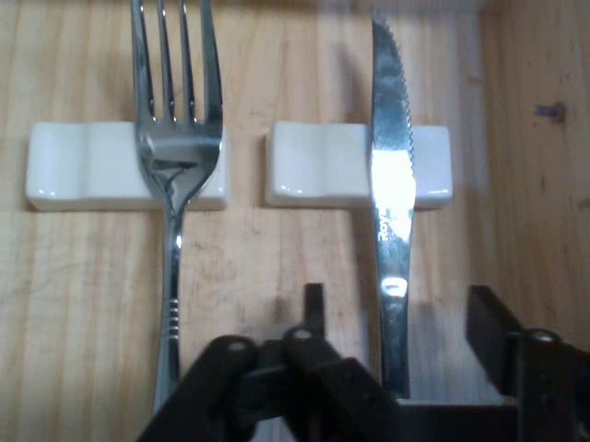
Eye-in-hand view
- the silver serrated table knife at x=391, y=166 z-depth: 9 inches
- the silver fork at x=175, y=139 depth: 8 inches
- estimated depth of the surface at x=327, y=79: 10 inches
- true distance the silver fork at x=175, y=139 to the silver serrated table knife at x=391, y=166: 3 inches
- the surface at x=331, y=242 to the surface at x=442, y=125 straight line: 3 inches
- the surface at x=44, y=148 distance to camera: 8 inches
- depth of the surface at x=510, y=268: 9 inches
